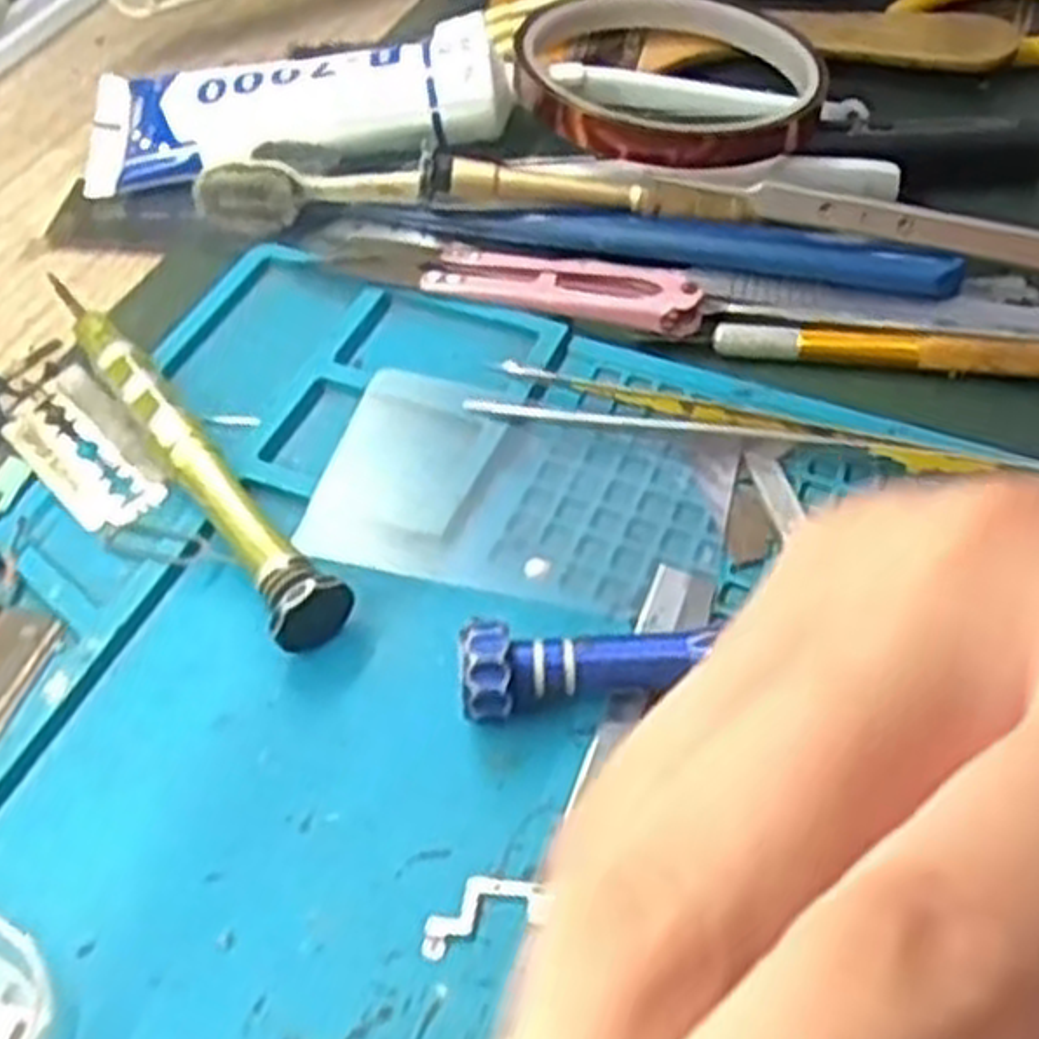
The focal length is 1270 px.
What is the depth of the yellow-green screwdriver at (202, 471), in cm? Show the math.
Opposite edges: (48, 280), (345, 622)
Real size across the line of sight ≈ 10.0 cm
Size in the image = √((345 − 48)² + (622 − 280)²) = 453 px
Depth = focal length × real size / size in the image = 1270 × 10.0 / 453 = 28.0 cm
